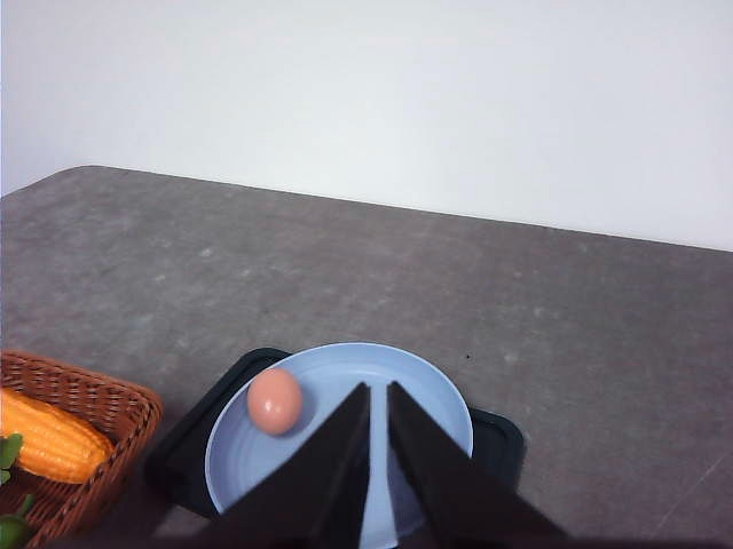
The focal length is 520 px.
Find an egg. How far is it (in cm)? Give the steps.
Location: (276, 400)
Endpoints: (274, 368), (274, 435)
Apparent size = 435 - 368 = 67 px
Actual size ~ 5.2 cm
Distance from the camera = focal length * actual size / apparent size = 520 * 5.2 / 67 = 40.4 cm
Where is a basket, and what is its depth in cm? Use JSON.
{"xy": [97, 400], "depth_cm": 40.6}
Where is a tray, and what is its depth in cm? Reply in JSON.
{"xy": [184, 452], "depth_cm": 41.8}
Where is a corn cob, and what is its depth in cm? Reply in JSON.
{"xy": [52, 437], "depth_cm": 36.8}
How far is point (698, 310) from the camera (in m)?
0.561
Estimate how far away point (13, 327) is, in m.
0.565
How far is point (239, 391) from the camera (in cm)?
43.6
